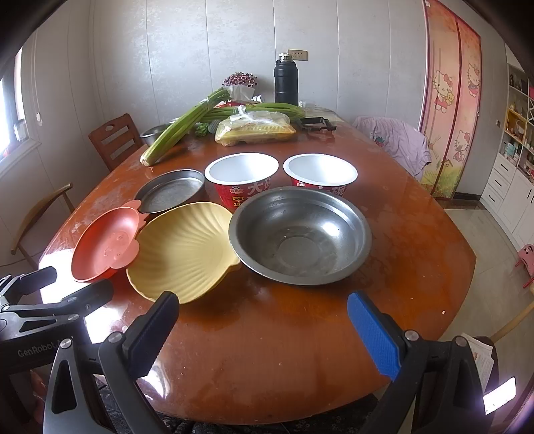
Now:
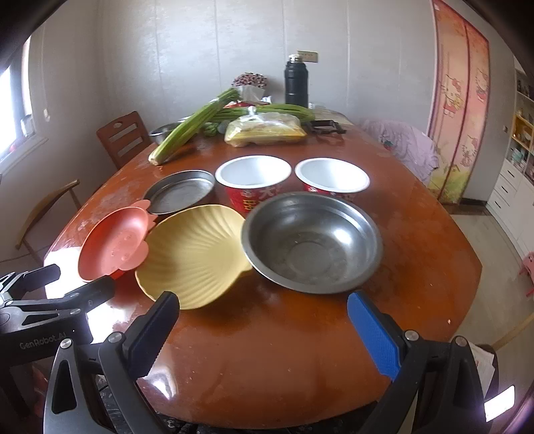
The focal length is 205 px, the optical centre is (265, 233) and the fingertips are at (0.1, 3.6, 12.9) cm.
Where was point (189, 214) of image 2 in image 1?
[179, 212]
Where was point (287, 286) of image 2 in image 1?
[276, 279]
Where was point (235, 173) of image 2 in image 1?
[223, 170]
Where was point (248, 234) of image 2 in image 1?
[236, 229]
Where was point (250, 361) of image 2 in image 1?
[241, 355]
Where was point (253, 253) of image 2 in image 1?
[241, 248]
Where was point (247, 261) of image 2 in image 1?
[235, 256]
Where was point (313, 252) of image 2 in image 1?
[302, 246]
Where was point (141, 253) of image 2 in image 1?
[132, 251]
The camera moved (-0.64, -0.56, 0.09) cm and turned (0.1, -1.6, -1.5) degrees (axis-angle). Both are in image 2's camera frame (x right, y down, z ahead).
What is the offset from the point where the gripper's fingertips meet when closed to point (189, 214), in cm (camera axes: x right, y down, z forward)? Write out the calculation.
Match in image 1: (179, 212)
Lens distortion: small
With the camera's turn undone = (179, 212) rotated by (-0.1, 1.6, 1.5) degrees = (186, 210)
Disparity in y = 210 - 214 = -4 px, too small to triangulate
Depth by eye ≈ 26.8 cm
Right of the camera ≈ -10.4 cm
Down from the camera ≈ -2.6 cm
From the fingertips = (right, down, depth) - fingertips = (-10.4, -2.6, 26.8) - (0.1, 3.6, 12.9) = (-10.5, -6.2, 13.9) cm
If I closed now, would that point be between the fingertips? no
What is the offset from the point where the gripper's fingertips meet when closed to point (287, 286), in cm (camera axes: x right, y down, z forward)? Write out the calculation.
Match in image 1: (276, 279)
Lens distortion: small
With the camera's turn undone = (276, 279) rotated by (-0.1, 1.6, 1.5) degrees = (281, 280)
Disparity in x = 281 - 287 = -6 px, too small to triangulate
Depth by eye ≈ 15.6 cm
Right of the camera ≈ 1.7 cm
Down from the camera ≈ 4.2 cm
From the fingertips = (right, down, depth) - fingertips = (1.7, 4.2, 15.6) - (0.1, 3.6, 12.9) = (1.6, 0.6, 2.7) cm
If I closed now, would that point be between the fingertips? no
